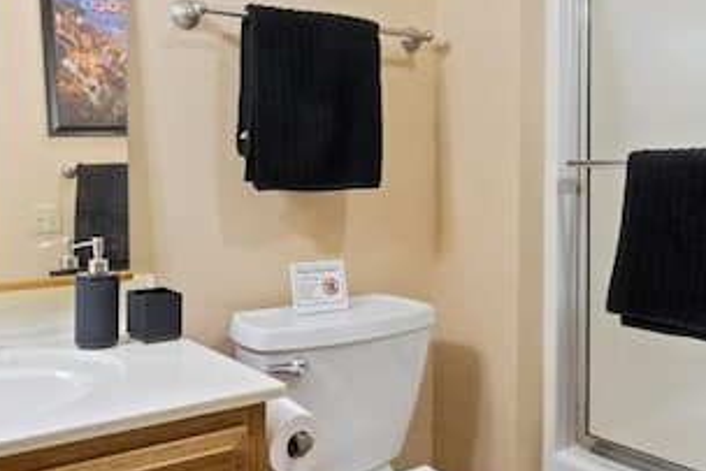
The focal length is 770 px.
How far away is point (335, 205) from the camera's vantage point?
195 cm

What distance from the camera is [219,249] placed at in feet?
5.86

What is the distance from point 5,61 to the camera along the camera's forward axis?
1486 millimetres

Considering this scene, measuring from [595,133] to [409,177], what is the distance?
497 millimetres

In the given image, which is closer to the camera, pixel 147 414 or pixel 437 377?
pixel 147 414

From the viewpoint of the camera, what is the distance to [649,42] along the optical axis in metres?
1.93

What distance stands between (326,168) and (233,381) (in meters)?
0.67

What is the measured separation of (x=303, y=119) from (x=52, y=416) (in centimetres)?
87

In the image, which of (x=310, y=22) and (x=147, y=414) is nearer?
(x=147, y=414)

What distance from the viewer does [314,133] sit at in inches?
69.2

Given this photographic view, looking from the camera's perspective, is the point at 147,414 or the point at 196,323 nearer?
the point at 147,414

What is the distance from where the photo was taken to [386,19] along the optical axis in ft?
6.50

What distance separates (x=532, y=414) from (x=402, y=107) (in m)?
0.86

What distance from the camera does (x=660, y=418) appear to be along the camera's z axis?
200 cm

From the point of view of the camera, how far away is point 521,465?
197cm

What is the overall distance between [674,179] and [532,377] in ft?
2.14

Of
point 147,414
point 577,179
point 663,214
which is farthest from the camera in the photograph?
point 577,179

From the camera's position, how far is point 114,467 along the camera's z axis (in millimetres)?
1114

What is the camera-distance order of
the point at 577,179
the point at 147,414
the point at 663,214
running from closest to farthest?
1. the point at 147,414
2. the point at 663,214
3. the point at 577,179

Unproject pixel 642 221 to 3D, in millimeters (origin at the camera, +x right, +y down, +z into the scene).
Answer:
(618, -31, 1611)

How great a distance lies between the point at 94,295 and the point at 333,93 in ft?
2.30

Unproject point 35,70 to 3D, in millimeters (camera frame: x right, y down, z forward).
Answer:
(-618, -325, 1513)

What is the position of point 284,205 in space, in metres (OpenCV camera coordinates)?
(-0.16, -0.08, 1.87)
